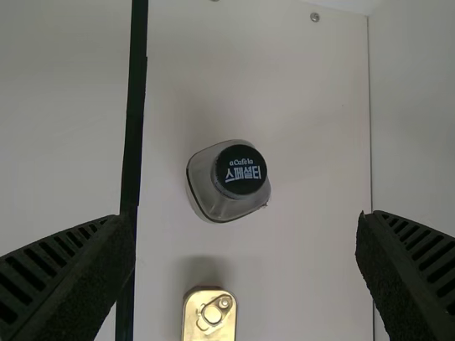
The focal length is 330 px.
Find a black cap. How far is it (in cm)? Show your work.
Pixel: (240, 172)
Opposite edges: (214, 170), (266, 170)
Apparent size = 266 − 214 = 52 px
Physical size ≈ 3.8 cm
Depth = focal length × physical size ÷ apparent size = 330 × 3.8 ÷ 52 = 24.1 cm
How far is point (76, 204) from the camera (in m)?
0.352
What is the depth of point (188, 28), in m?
0.406
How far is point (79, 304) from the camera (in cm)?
7.9
